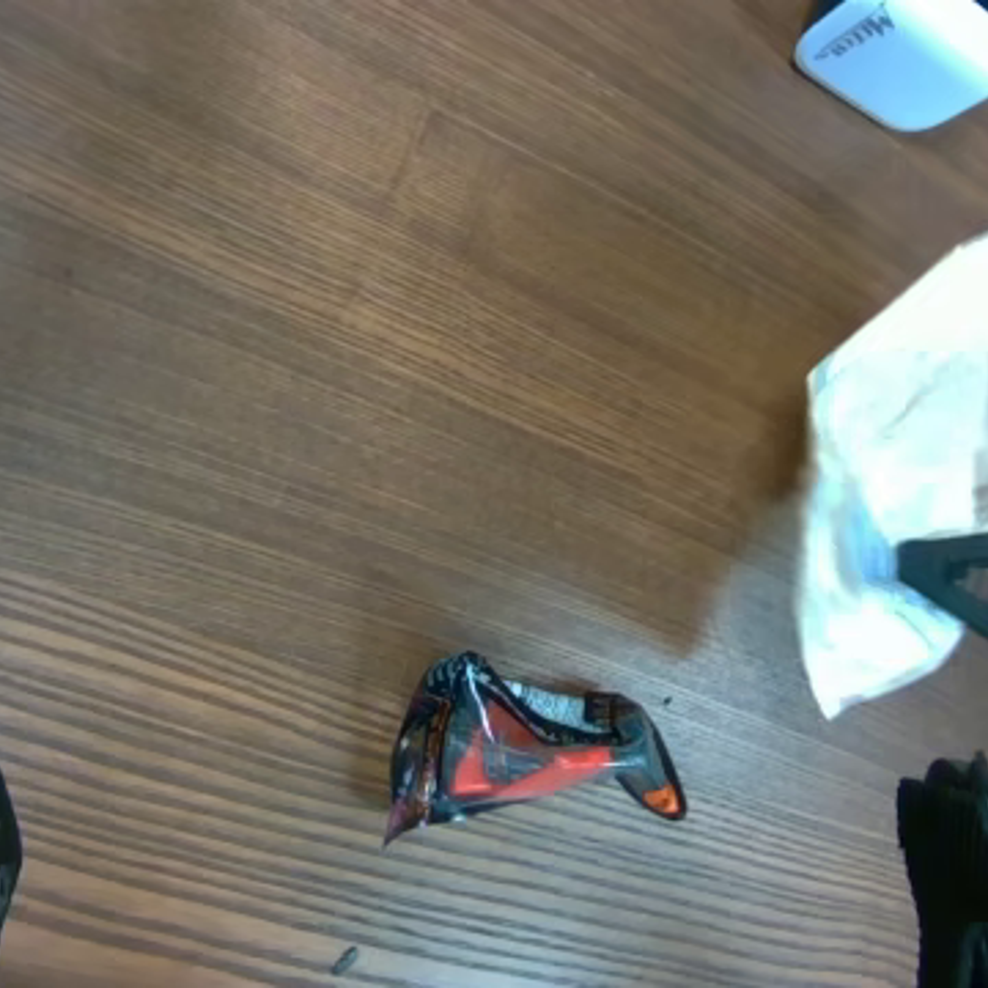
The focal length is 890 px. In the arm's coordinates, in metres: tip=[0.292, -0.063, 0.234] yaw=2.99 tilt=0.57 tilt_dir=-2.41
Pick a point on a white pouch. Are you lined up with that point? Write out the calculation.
White pouch: pixel (970, 448)
Spot straight below the gripper: (212, 568)
Error right in the picture ≈ 0.280 m
Error up in the picture ≈ 0.048 m
Picture right, in the arm's axes = (cos(yaw), sin(yaw)) = (cos(2.99), sin(2.99)) = (-0.989, 0.151)
Picture up, in the arm's axes = (-sin(yaw), cos(yaw)) = (-0.151, -0.989)
Move = error right × picture right + error up × picture up = 0.280 × (-0.989, 0.151) + 0.048 × (-0.151, -0.989) = (-0.284, -0.005) m
Target = tip + move = (0.292, -0.063) + (-0.284, -0.005) = (0.008, -0.068) m
Distance to move = √((-0.284)² + (-0.005)²) = 0.284 m
Lined up (within 0.02 m)? 0.284 ≥ 0.02, so no
